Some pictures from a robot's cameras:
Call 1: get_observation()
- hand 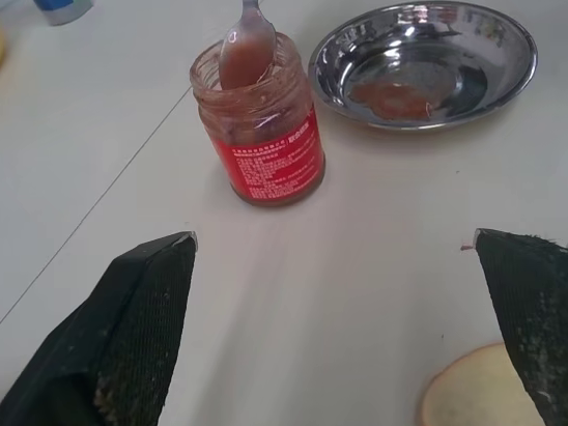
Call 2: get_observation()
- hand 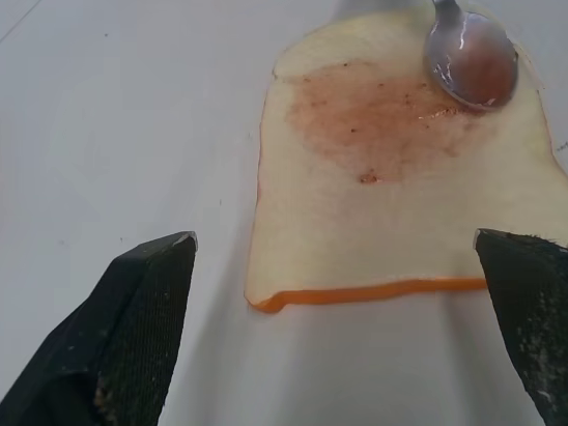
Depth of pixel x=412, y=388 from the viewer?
11.7cm
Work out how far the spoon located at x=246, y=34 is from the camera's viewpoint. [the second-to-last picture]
19.3cm
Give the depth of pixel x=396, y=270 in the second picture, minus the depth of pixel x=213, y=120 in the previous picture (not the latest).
-6.8cm
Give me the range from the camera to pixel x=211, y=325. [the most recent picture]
14.4cm
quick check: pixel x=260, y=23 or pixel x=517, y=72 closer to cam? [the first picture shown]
pixel x=260, y=23
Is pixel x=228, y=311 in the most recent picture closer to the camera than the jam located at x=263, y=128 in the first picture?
yes
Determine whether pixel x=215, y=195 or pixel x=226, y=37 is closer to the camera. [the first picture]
pixel x=226, y=37
